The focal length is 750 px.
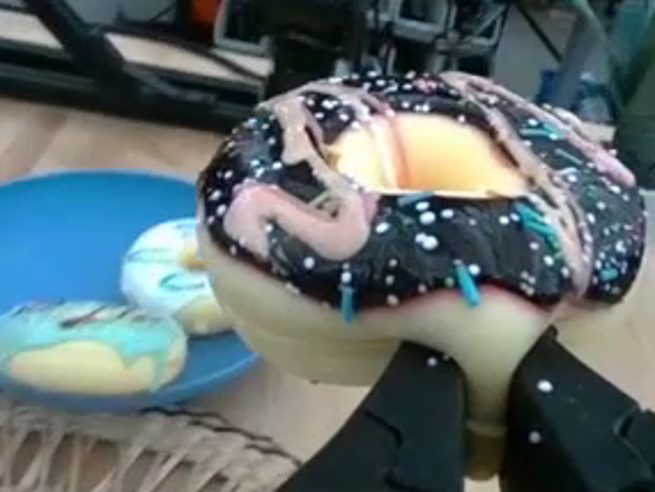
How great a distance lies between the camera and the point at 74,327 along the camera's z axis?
323 mm

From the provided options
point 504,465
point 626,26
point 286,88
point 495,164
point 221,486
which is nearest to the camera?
point 504,465

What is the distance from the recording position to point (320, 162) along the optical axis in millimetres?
110

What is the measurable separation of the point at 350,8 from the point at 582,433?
0.532 meters

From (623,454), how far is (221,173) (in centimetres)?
7.1

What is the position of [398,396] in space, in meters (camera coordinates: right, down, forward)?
(0.008, 0.016, 0.077)

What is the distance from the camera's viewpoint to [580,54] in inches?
100.15

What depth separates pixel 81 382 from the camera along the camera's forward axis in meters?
0.313

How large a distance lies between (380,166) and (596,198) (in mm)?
34

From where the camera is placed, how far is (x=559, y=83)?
2.582 metres

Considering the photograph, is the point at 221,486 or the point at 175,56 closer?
the point at 221,486

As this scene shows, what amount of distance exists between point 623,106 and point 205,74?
1.253 feet

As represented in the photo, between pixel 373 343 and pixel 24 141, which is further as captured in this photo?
pixel 24 141

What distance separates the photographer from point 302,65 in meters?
0.598

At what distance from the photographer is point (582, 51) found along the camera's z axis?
8.354ft

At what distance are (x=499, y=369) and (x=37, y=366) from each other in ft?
0.866

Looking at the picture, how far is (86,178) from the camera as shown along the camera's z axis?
0.472 m

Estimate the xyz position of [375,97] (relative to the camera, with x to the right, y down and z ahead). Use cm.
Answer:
(0.8, -2.4, 12.0)

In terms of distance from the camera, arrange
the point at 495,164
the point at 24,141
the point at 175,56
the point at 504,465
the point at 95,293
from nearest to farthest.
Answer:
1. the point at 504,465
2. the point at 495,164
3. the point at 95,293
4. the point at 24,141
5. the point at 175,56

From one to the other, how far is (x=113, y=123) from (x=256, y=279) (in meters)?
0.531

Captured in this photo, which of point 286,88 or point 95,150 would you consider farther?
point 286,88

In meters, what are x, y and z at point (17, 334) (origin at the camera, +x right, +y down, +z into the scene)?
(-0.126, 0.036, 0.321)

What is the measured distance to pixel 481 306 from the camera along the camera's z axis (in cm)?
9.2
